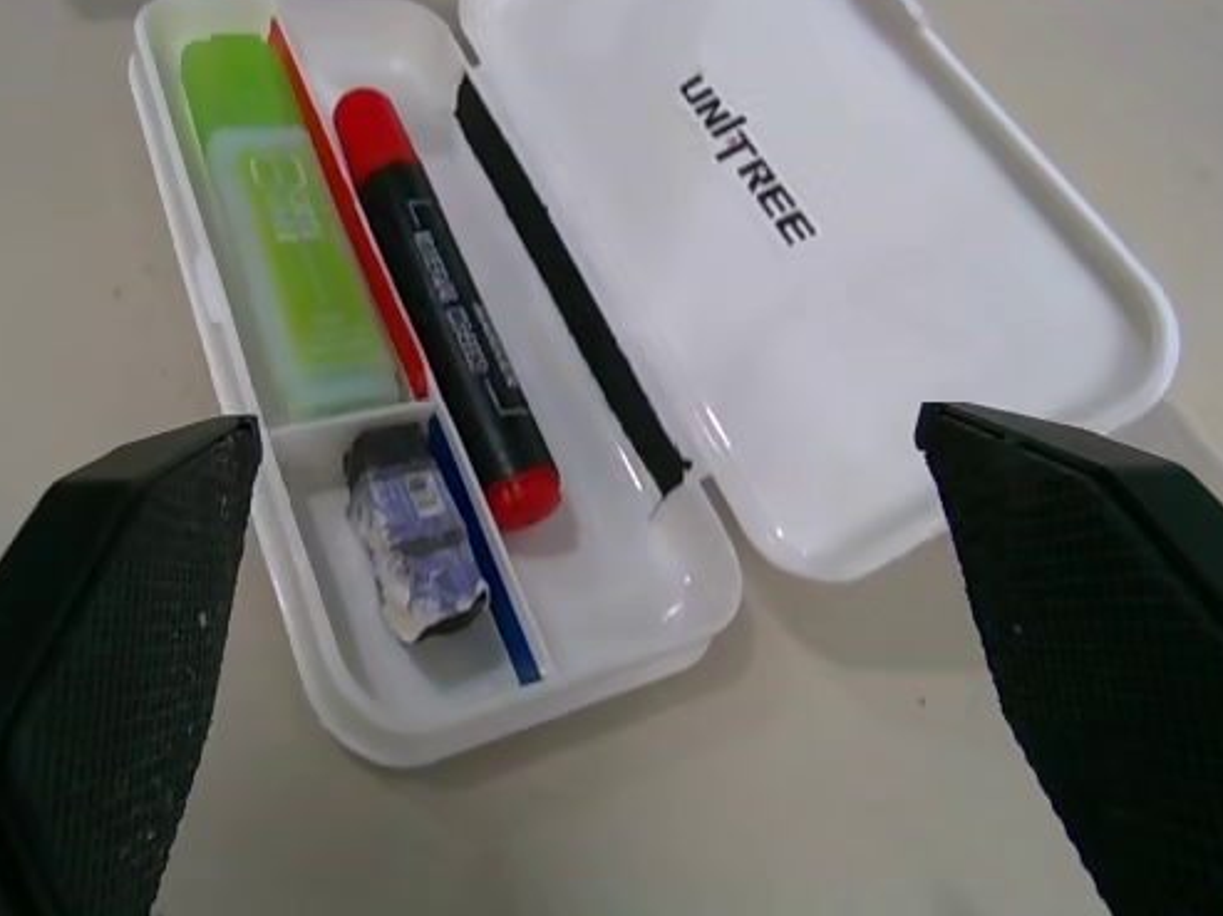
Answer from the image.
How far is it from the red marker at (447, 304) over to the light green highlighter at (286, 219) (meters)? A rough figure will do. It's about 0.04 meters.
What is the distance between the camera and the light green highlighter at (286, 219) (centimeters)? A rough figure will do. Depth: 23 centimeters.
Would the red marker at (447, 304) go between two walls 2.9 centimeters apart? Yep
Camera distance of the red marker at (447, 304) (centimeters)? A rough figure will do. 22 centimeters or so.
